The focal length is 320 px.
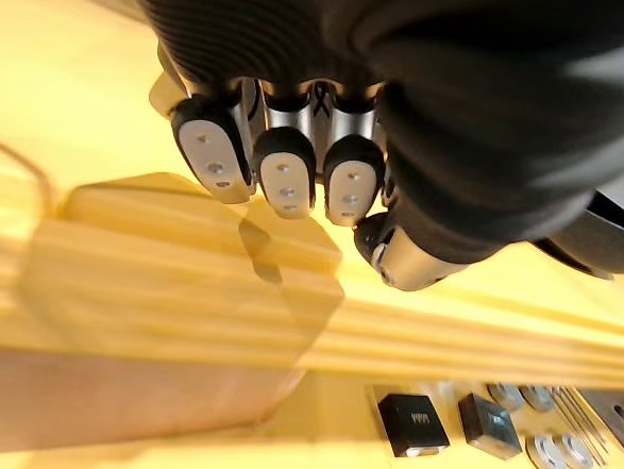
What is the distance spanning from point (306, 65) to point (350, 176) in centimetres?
3.3

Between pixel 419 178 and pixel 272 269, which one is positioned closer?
pixel 419 178

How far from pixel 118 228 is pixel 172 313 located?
0.03 meters

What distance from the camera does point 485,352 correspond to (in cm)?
15.2

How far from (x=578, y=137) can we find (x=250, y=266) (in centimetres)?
7.9

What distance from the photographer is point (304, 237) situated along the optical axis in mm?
112

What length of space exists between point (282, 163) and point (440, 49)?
51 mm

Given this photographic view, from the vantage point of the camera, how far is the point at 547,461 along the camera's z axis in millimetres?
717

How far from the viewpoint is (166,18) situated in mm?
58

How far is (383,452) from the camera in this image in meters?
0.60

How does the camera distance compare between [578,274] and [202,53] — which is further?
[578,274]

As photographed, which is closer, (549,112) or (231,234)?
(549,112)

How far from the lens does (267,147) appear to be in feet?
0.28

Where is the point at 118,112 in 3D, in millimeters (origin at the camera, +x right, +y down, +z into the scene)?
(-85, -54, 143)

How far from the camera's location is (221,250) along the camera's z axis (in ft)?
0.31

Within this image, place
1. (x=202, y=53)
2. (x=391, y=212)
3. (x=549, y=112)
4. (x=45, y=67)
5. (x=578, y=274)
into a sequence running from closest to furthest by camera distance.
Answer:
(x=549, y=112) → (x=202, y=53) → (x=391, y=212) → (x=45, y=67) → (x=578, y=274)

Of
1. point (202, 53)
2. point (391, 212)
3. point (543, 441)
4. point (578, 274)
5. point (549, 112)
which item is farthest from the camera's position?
point (543, 441)

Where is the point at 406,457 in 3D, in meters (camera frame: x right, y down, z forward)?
(0.183, 0.430, 0.613)

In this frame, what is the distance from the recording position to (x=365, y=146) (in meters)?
0.09

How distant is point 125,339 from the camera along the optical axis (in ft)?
0.32

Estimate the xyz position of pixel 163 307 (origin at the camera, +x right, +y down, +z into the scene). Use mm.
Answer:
(-43, 21, 93)

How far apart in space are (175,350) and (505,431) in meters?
0.87

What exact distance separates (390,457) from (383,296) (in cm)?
64.1
